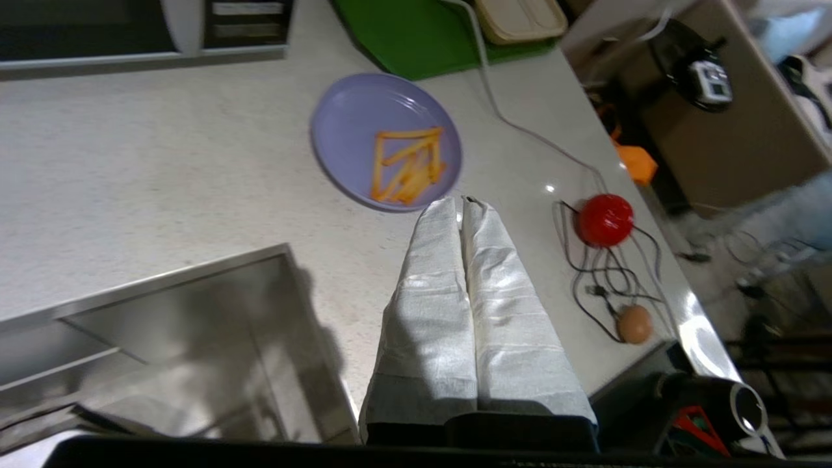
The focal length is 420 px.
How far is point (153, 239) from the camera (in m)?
0.403
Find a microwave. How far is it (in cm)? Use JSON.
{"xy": [59, 33], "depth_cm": 36.7}
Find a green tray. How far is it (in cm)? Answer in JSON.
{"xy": [411, 33], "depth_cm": 62.6}
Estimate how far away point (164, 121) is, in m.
0.447
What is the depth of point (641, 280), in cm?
66.6
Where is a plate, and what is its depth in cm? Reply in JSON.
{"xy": [374, 103], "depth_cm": 54.9}
